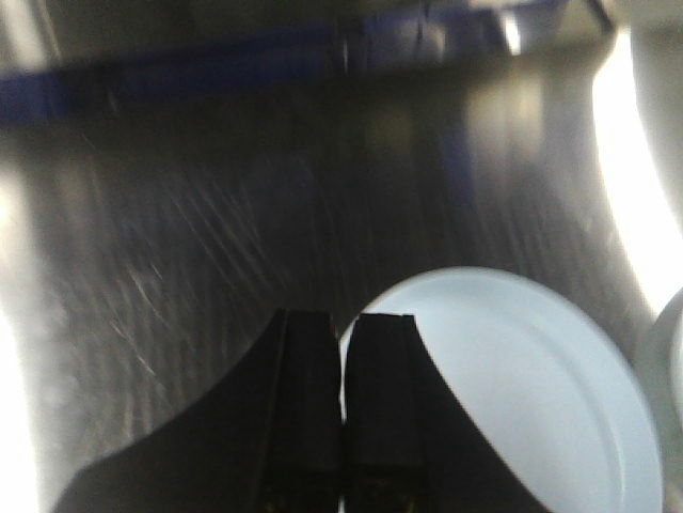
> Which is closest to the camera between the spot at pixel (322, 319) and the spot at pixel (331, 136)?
spot at pixel (322, 319)
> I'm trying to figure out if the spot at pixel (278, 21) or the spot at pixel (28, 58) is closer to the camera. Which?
spot at pixel (28, 58)
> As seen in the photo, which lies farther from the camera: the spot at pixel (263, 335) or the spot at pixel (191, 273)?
spot at pixel (191, 273)
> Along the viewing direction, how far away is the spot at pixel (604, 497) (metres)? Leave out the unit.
0.286
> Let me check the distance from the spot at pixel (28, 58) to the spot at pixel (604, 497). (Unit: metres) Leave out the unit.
0.397
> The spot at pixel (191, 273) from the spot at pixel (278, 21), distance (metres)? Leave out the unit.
0.187
